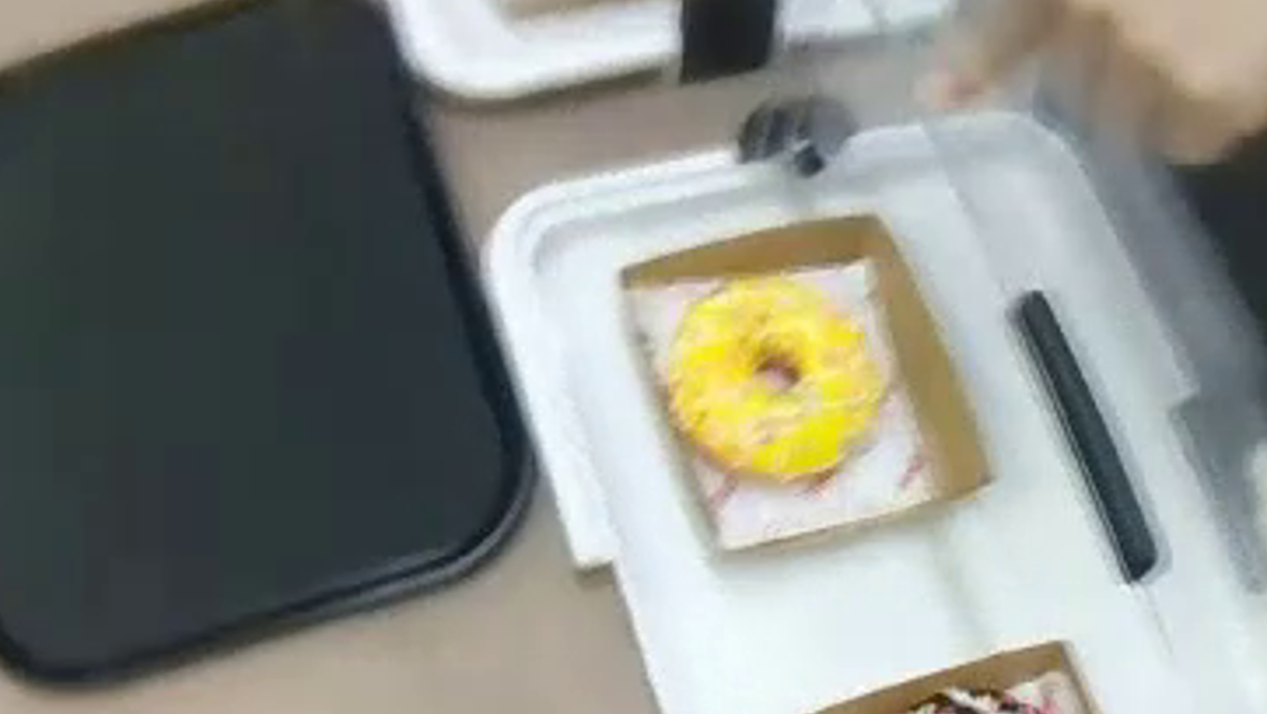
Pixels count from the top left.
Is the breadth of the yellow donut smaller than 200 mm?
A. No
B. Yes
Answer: B.
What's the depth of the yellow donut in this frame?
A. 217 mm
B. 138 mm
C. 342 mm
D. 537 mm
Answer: D.
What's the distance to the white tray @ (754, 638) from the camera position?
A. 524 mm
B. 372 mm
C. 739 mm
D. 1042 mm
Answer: A.
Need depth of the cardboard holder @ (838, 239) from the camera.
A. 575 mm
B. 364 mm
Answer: A.
